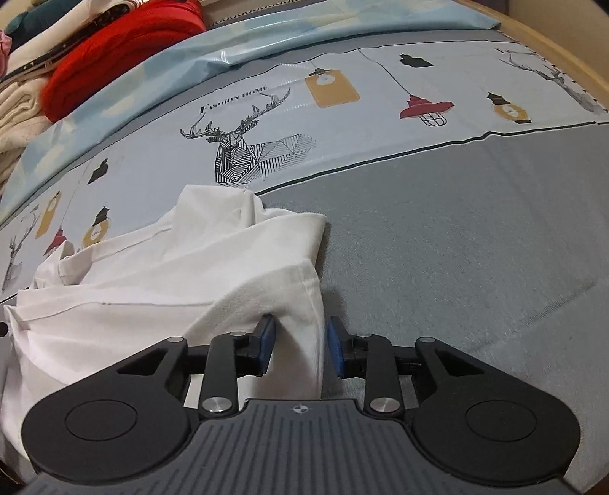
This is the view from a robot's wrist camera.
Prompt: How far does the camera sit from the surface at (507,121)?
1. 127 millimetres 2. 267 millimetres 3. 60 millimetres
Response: 2

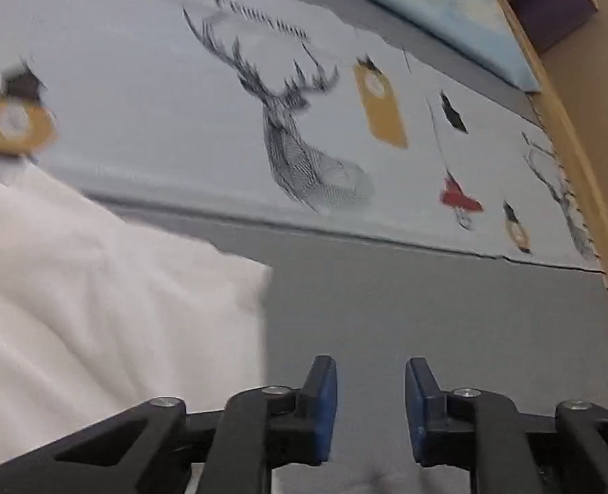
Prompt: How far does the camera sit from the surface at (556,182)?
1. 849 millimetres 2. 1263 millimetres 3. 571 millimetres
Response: 1

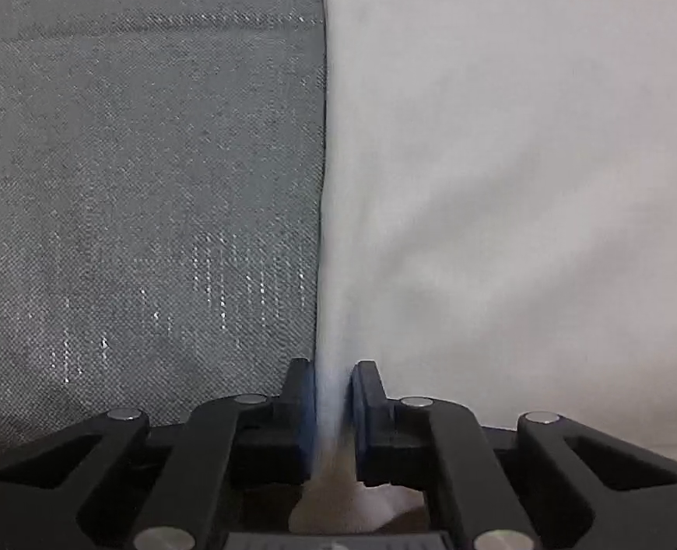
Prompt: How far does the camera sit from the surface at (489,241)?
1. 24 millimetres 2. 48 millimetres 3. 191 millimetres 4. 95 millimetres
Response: 3

